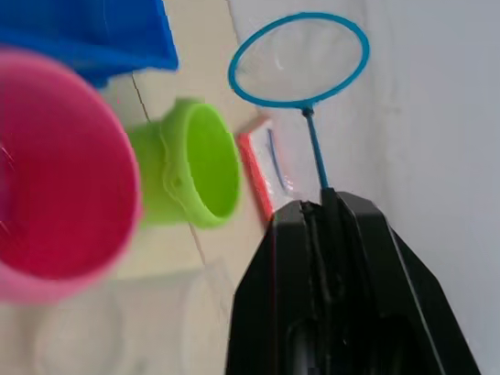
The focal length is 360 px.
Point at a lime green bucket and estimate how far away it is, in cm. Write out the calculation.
Location: (169, 159)
Edge pixels: (175, 104), (198, 225)
Size in the image = √((198 - 175)² + (225 - 104)²) = 123 px
Physical size ≈ 9.6 cm
Depth = focal length · physical size / size in the image = 360 · 9.6 / 123 = 28.1 cm
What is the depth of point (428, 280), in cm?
6.4
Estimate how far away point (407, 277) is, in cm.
6.3
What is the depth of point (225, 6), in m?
0.580
